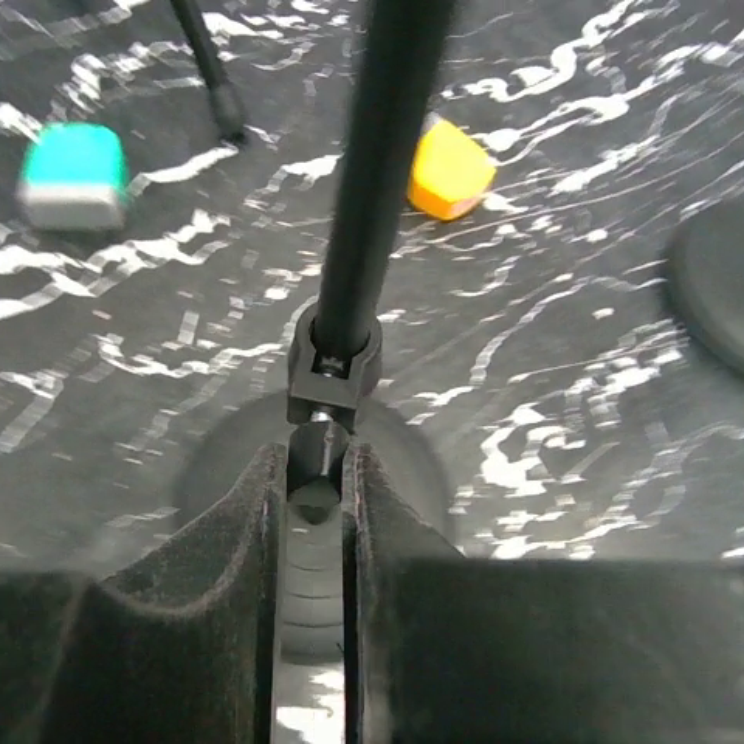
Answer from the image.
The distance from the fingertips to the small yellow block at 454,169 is 23.8 centimeters.
